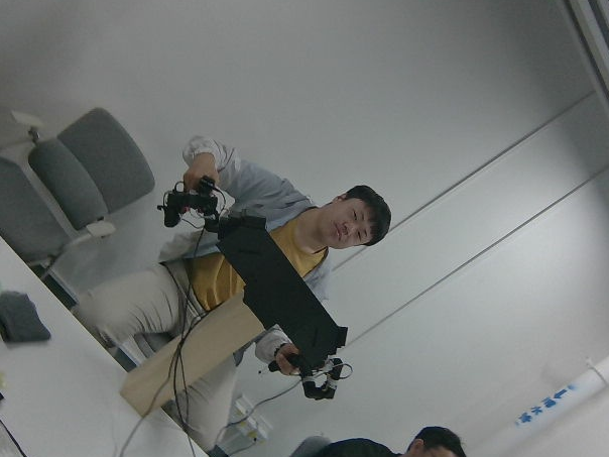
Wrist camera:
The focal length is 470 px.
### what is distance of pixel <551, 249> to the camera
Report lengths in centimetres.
268 cm.

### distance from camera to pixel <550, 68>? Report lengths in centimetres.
244 cm.

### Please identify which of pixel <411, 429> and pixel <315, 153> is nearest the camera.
Pixel <315, 153>.

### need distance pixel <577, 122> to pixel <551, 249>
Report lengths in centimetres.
71 cm.

